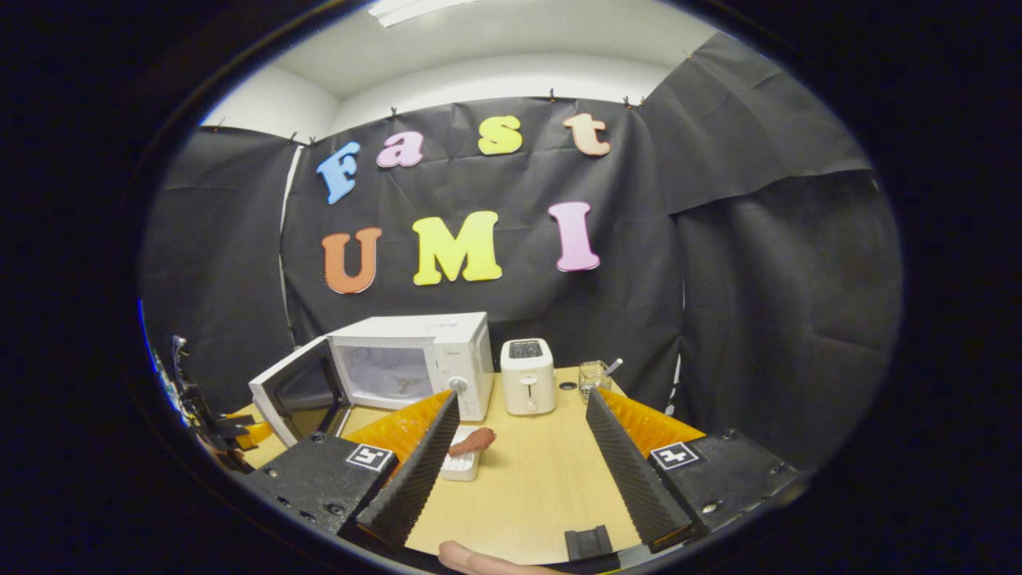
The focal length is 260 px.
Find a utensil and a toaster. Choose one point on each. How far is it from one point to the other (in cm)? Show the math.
Utensil: at (592, 377), depth ≈ 63.2 cm
Toaster: at (527, 375), depth ≈ 57.5 cm
Gap in the image plane ≈ 18.1 cm
Depth gap = 63.2 - 57.5 = 5.7 cm
Straight-line distance = sqrt(gap in the image plane^2 + depth gap^2) = sqrt(18.1^2 + 5.7^2) = 19.0 cm
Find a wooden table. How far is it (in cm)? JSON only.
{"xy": [527, 487], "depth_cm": 32.3}
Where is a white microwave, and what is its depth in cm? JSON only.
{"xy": [447, 351], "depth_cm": 52.6}
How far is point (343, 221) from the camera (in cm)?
95.4
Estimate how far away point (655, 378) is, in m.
0.958
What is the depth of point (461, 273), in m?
1.002
